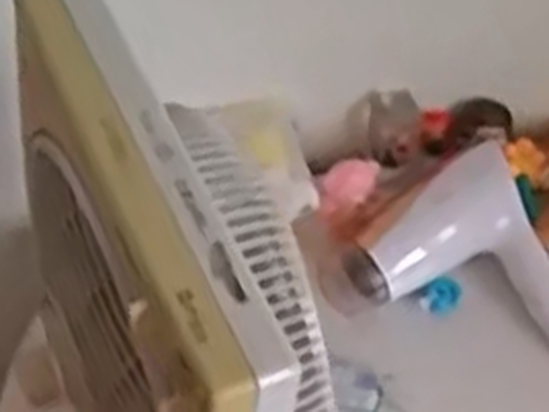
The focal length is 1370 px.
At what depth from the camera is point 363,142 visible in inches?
48.14

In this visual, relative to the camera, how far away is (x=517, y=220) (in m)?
1.126

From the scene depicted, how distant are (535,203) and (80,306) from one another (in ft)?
1.783

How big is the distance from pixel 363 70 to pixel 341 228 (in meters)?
0.268

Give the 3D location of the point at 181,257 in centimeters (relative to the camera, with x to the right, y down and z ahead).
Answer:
(-4.7, 2.6, 69.4)

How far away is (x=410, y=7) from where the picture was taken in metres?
1.347

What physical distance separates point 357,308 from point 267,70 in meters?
0.324

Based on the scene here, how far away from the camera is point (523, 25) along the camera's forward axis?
4.579ft

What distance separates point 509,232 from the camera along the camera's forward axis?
1.128m

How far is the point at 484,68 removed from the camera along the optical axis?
4.646 feet

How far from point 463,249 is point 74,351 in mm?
405

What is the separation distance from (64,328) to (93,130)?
140 millimetres

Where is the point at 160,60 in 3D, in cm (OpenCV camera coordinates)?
(-10.8, -13.8, 130.5)

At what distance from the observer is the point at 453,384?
1.101 m

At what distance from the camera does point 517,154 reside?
4.014 feet

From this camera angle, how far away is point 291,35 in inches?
52.16

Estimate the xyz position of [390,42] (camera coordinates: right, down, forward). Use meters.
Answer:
(0.115, -0.163, 1.361)
